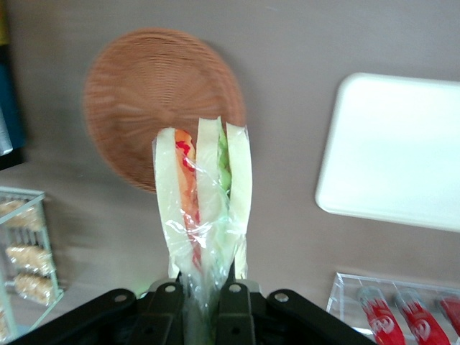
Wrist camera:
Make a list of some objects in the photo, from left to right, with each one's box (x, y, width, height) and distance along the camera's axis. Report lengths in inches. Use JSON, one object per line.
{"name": "wrapped bread", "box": [0, 200, 44, 31], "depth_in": 25.3}
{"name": "wrapped bread", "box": [6, 244, 49, 31], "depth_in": 26.3}
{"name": "wrapped bread", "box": [14, 273, 41, 32], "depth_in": 27.5}
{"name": "brown wicker basket", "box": [84, 28, 161, 164], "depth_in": 20.5}
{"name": "white tray", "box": [316, 73, 144, 158], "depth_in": 20.3}
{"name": "clear plastic bin", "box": [326, 272, 134, 73], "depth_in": 25.8}
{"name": "red soda bottle", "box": [358, 287, 47, 58], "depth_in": 21.5}
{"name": "red soda bottle", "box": [395, 289, 56, 56], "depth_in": 21.2}

